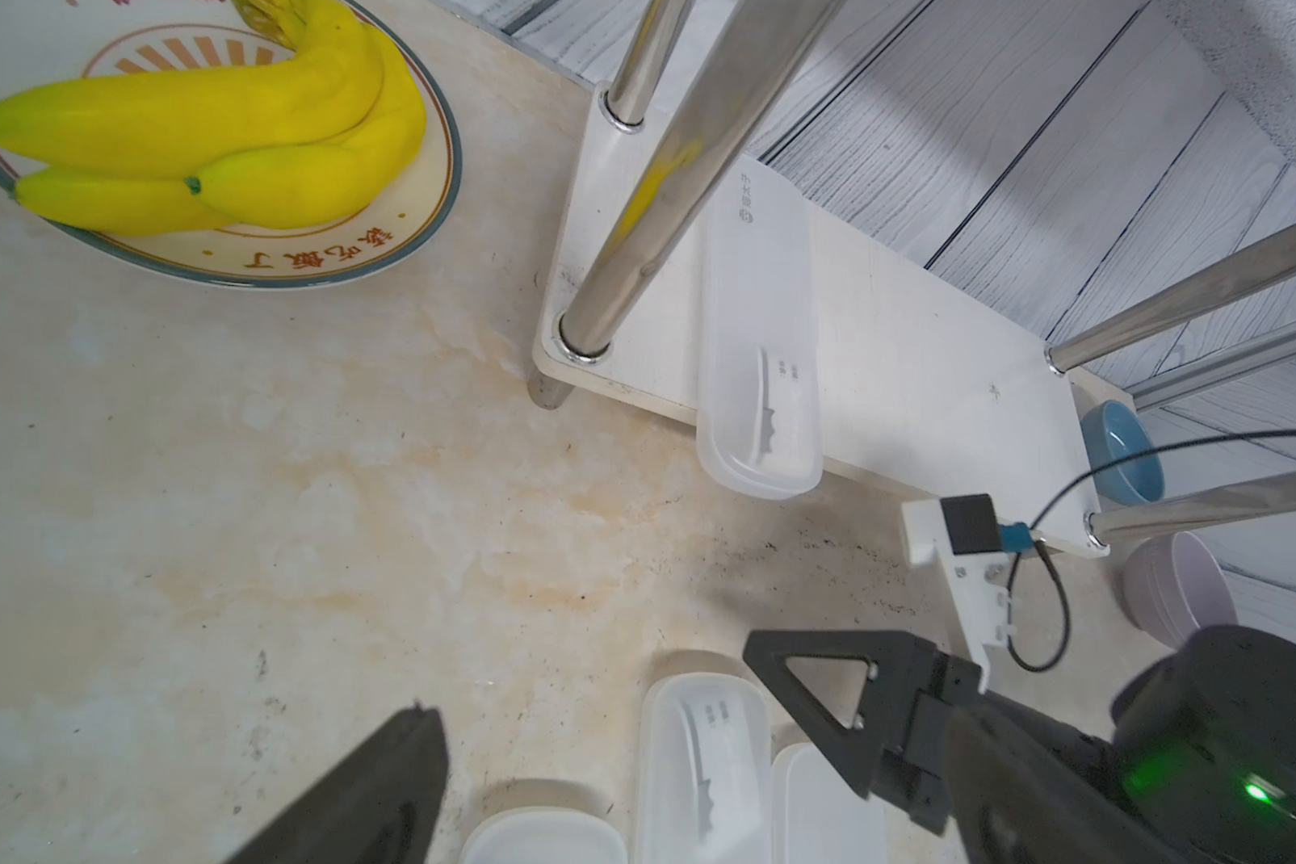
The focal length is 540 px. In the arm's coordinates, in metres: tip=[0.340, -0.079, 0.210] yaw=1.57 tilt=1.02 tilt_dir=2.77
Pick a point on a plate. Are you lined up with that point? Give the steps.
Plate: at (87, 2)
Spot straight below the gripper: (463, 709)
Error right in the picture: about -0.218 m
Error up in the picture: about 0.283 m
Picture right, in the arm's axes = (cos(yaw), sin(yaw)) = (cos(1.57), sin(1.57)) = (0.001, 1.000)
Picture up, in the arm's axes = (-sin(yaw), cos(yaw)) = (-1.000, 0.001)
Move = error right * picture right + error up * picture up = -0.218 * (0.001, 1.000) + 0.283 * (-1.000, 0.001) = (-0.283, -0.218) m
Goal = tip + move = (0.340, -0.079) + (-0.283, -0.218) = (0.057, -0.297) m
Distance to move = sqrt((-0.283)^2 + (-0.218)^2) = 0.357 m
Lined up (within 0.02 m)? 0.357 >= 0.02, so no
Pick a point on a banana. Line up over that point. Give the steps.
Banana: at (286, 187)
Spot straight below the gripper: (463, 709)
Error right in the picture: about -0.114 m
Error up in the picture: about 0.190 m
Picture right, in the arm's axes = (cos(yaw), sin(yaw)) = (cos(1.57), sin(1.57)) = (0.001, 1.000)
Picture up, in the arm's axes = (-sin(yaw), cos(yaw)) = (-1.000, 0.001)
Move = error right * picture right + error up * picture up = -0.114 * (0.001, 1.000) + 0.190 * (-1.000, 0.001) = (-0.190, -0.114) m
Goal = tip + move = (0.340, -0.079) + (-0.190, -0.114) = (0.150, -0.193) m
Distance to move = sqrt((-0.190)^2 + (-0.114)^2) = 0.222 m
Lined up before moving (within 0.02 m)? 0.222 >= 0.02, so no
